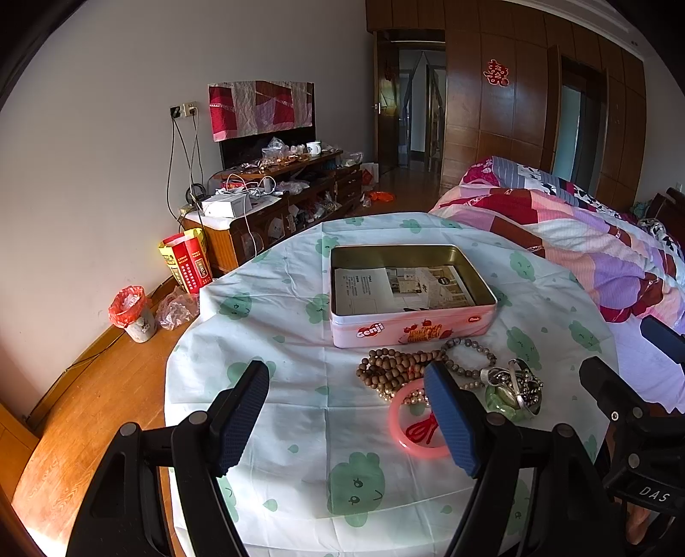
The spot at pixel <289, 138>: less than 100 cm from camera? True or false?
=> False.
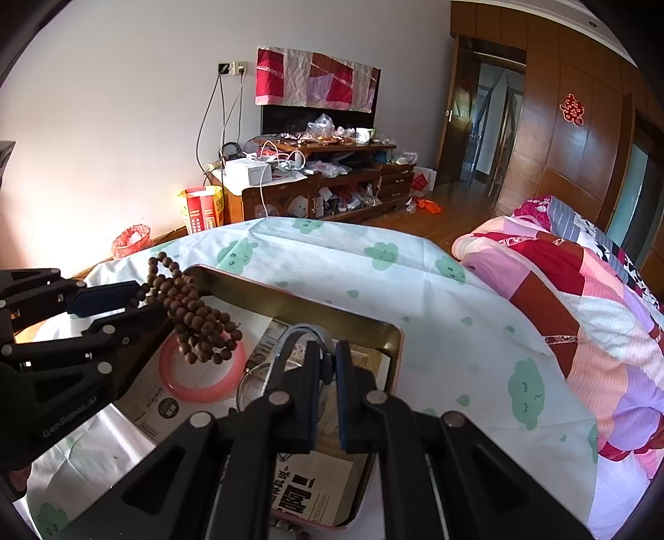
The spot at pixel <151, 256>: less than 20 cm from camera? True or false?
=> False.
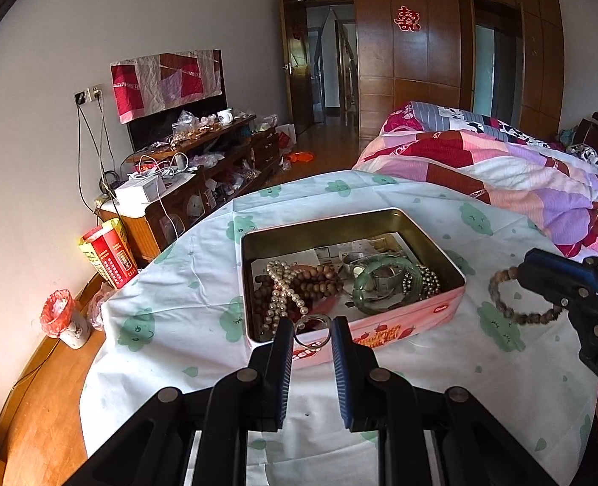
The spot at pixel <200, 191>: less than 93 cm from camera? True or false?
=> False.
